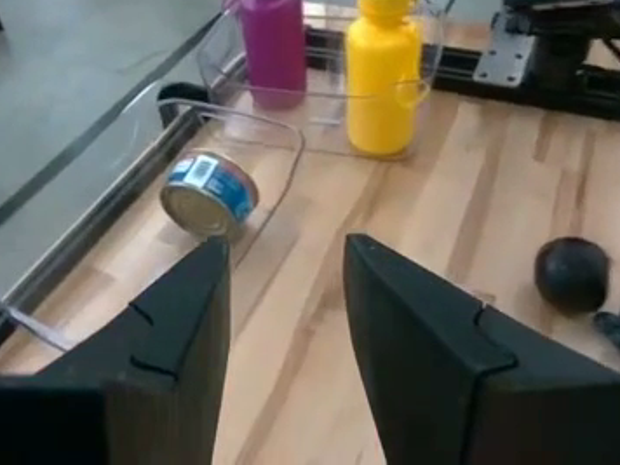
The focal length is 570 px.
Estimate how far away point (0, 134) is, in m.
2.293
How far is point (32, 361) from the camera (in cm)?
46.9
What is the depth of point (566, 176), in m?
0.550
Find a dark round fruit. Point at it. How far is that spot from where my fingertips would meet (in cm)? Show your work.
Where the fingertips would meet: at (292, 255), depth: about 11.0 cm
Dark round fruit: at (573, 263), depth: about 41.9 cm
Forward = object depth - fingertip depth = 41.9 - 11.0 = 30.9 cm
Right of the fingertips: about 24.0 cm
Down from the fingertips: about 6.1 cm
Straight-line distance = sqrt(forward^2 + right^2 + down^2) = sqrt(30.9^2 + 24.0^2 + 6.1^2) = 39.6 cm
